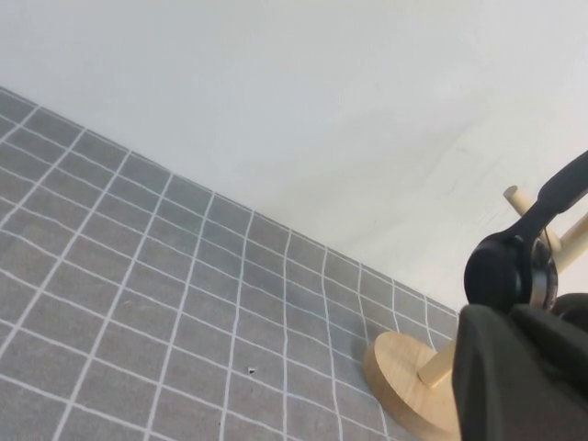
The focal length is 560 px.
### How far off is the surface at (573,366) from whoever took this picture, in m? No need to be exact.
The depth is 0.09 m.

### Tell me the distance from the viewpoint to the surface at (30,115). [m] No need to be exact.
0.62 m from the camera.

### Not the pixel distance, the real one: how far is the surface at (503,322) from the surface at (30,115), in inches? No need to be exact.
Somewhere around 25 in.

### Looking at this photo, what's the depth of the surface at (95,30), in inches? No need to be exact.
Estimated at 23 in.

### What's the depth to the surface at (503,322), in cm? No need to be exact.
The surface at (503,322) sits about 10 cm away.

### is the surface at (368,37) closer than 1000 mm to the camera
yes

